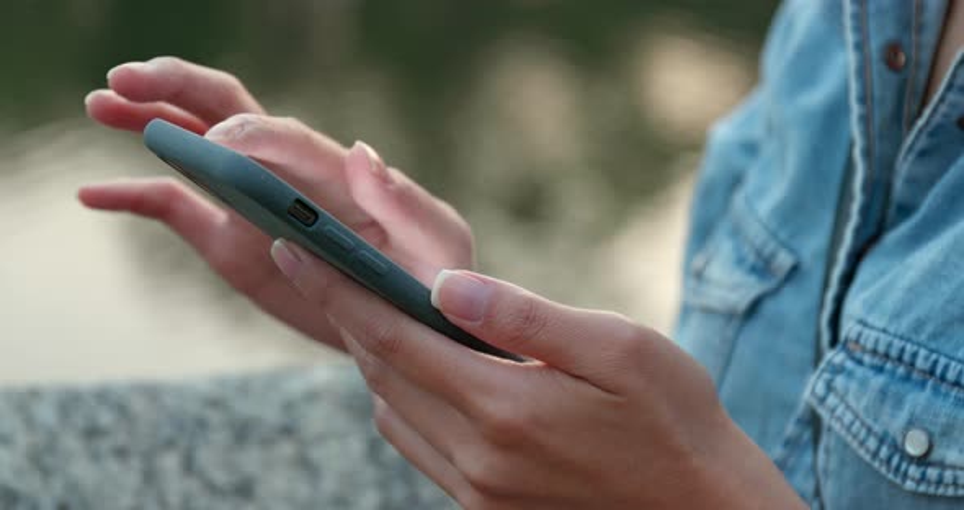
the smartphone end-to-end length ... 0.142 m.
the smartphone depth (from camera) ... 0.557 m.
